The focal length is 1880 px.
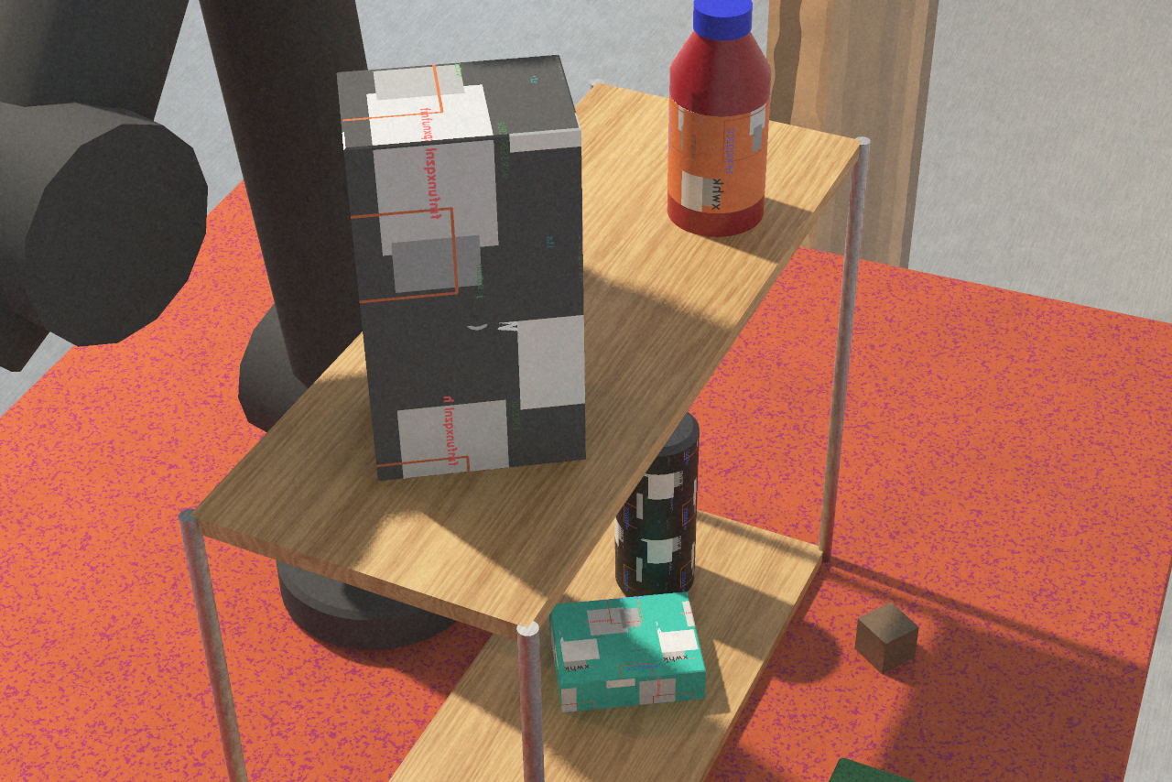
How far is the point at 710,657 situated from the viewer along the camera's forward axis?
1.21m

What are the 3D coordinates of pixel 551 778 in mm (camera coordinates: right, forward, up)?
(-21, 1129, -232)

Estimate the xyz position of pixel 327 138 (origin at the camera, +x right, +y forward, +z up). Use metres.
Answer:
(-0.138, 1.005, 0.135)

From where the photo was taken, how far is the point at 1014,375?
1.45 meters

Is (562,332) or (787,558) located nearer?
(562,332)

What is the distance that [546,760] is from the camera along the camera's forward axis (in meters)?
1.14

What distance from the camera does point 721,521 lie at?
4.292 ft

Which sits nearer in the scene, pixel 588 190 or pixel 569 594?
pixel 588 190

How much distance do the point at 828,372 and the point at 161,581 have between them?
1.730ft

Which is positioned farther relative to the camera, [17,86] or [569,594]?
[569,594]

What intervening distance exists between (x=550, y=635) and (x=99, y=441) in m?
0.40

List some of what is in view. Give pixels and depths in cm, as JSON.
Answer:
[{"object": "box", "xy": [468, 262], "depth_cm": 79.0}, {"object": "bottle", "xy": [718, 123], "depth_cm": 96.8}]

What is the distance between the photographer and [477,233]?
782mm

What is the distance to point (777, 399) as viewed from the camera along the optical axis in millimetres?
1431

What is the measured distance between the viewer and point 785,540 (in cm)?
129.2

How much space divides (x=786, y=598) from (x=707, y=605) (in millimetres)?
53

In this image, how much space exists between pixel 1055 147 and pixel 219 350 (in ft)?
7.35

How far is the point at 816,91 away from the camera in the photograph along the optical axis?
6.275ft
